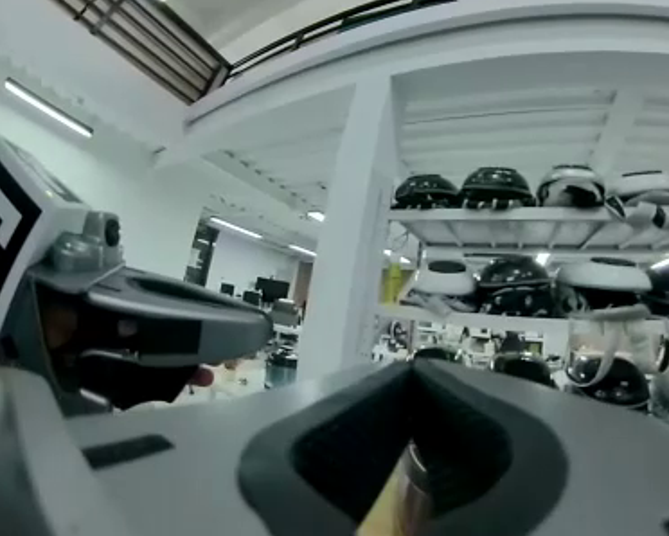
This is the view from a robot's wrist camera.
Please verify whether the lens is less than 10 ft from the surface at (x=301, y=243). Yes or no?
No.
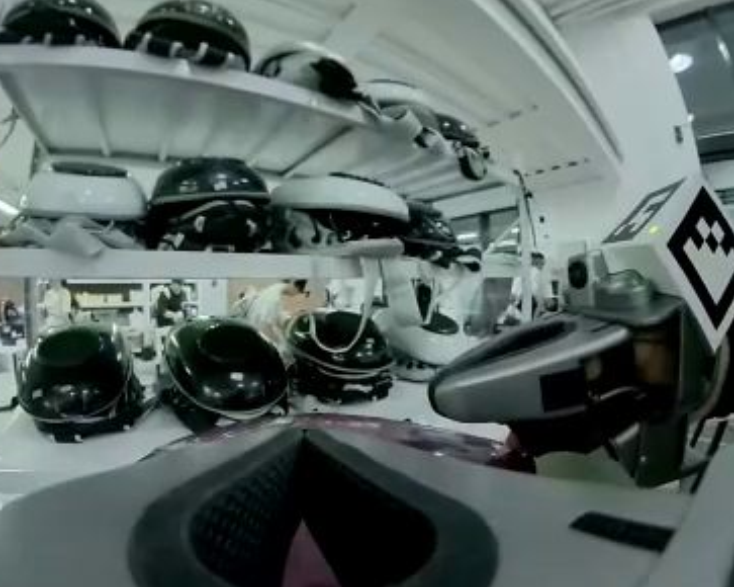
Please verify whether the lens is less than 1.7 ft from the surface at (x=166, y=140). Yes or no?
No.
